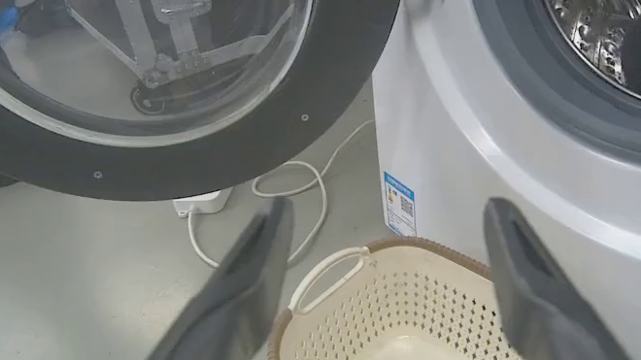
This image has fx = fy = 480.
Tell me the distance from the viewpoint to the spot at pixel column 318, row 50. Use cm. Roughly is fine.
45
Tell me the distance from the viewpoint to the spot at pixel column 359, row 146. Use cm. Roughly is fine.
102
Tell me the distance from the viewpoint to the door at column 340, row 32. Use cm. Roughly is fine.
45
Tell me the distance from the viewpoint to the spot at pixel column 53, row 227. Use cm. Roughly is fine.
96
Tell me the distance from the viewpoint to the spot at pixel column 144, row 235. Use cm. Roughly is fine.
89
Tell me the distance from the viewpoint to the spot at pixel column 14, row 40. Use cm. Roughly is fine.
38
